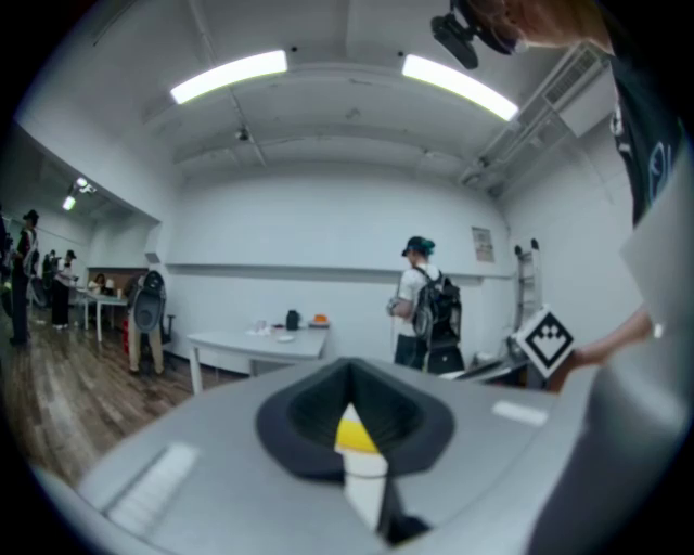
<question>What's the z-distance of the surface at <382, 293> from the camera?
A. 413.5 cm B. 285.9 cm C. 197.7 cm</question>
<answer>C. 197.7 cm</answer>
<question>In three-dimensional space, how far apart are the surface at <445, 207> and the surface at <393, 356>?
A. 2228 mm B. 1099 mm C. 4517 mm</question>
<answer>A. 2228 mm</answer>
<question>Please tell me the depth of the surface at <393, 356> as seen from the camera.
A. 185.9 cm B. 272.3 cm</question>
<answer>A. 185.9 cm</answer>
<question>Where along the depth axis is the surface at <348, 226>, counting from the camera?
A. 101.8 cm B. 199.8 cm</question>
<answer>B. 199.8 cm</answer>
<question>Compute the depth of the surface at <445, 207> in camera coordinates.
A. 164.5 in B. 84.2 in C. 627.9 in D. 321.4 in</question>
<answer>B. 84.2 in</answer>
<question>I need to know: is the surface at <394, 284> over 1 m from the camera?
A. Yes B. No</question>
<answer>A. Yes</answer>
